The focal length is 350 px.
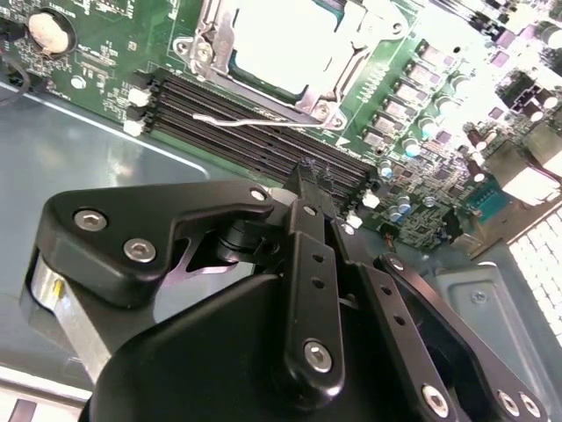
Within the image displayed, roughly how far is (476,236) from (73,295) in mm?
222

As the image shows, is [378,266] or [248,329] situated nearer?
[248,329]

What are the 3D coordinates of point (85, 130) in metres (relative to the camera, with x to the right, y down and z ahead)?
(-0.115, -0.047, 0.205)

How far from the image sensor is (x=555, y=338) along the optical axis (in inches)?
6.22

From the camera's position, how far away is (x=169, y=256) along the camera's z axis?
0.242 feet

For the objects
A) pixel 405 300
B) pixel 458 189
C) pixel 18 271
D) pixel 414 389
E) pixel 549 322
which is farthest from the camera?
pixel 458 189

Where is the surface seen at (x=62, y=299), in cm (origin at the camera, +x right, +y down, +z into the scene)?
(-4.4, 1.8, 7.0)

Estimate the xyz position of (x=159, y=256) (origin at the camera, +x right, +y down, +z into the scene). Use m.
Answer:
(-0.025, 0.010, 0.072)

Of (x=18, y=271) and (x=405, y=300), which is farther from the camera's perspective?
(x=18, y=271)

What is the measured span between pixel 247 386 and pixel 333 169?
0.173 meters

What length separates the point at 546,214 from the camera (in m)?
0.185

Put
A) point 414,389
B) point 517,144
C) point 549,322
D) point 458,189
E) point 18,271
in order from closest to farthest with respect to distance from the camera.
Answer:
1. point 414,389
2. point 18,271
3. point 549,322
4. point 517,144
5. point 458,189

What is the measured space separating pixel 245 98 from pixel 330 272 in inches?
5.38

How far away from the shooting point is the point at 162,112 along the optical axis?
205 millimetres

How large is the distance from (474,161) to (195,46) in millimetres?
172

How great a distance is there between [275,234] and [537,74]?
0.163 m

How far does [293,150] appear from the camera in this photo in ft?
0.701

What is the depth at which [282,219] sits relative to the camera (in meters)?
0.117

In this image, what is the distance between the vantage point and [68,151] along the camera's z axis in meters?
0.189

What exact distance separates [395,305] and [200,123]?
162mm

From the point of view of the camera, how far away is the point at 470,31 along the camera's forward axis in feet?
0.537

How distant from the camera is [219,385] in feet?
0.188

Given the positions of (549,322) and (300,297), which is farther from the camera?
(549,322)
